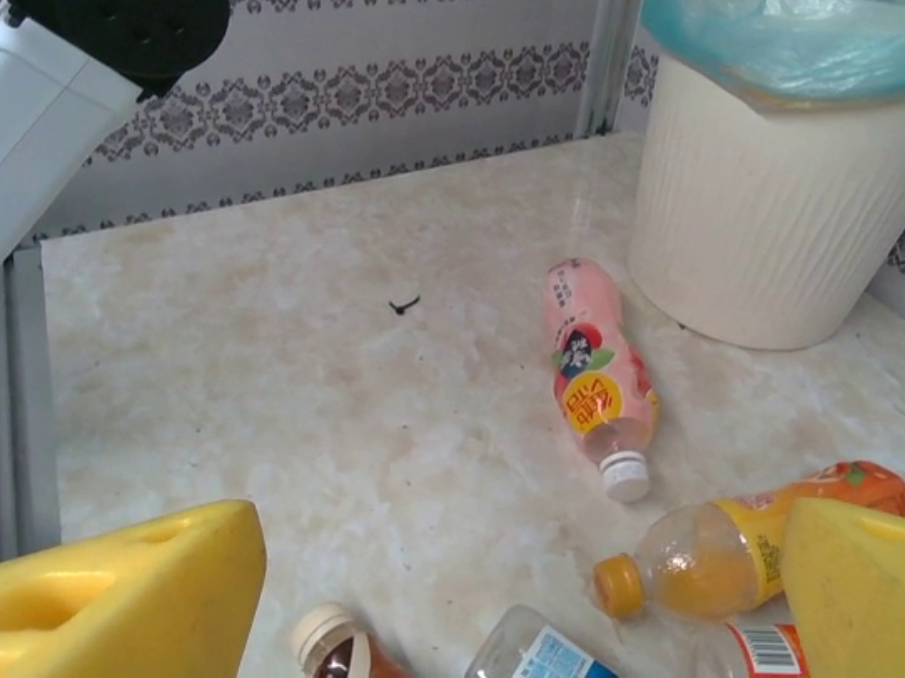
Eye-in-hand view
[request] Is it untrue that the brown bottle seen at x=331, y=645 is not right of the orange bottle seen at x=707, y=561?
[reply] no
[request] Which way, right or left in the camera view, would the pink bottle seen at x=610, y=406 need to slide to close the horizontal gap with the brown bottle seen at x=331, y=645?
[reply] left
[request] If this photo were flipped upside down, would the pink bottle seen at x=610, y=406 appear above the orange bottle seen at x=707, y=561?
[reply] no
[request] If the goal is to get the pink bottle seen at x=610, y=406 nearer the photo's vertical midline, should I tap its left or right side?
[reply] right
